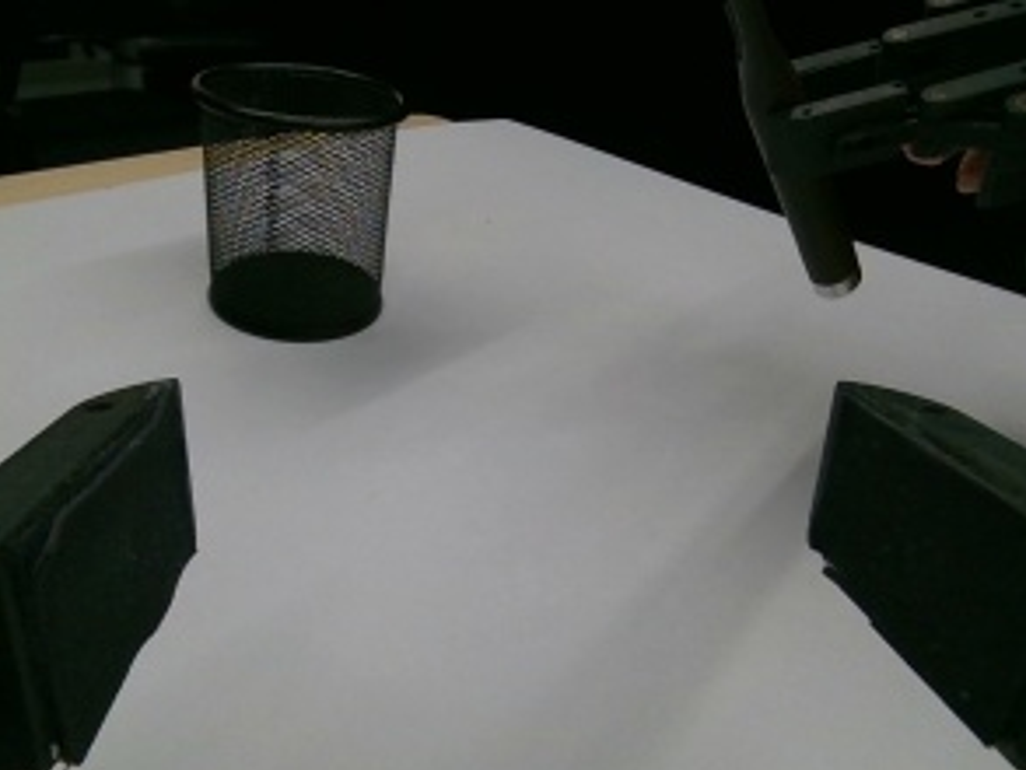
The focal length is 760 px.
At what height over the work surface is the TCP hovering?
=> 11.6 cm
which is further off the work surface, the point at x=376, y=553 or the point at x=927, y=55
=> the point at x=927, y=55
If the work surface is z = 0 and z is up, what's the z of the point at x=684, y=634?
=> 0.0 cm
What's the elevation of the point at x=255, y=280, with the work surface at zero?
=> 2.7 cm
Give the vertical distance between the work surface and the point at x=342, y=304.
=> 1.7 cm
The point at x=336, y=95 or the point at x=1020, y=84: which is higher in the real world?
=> the point at x=1020, y=84
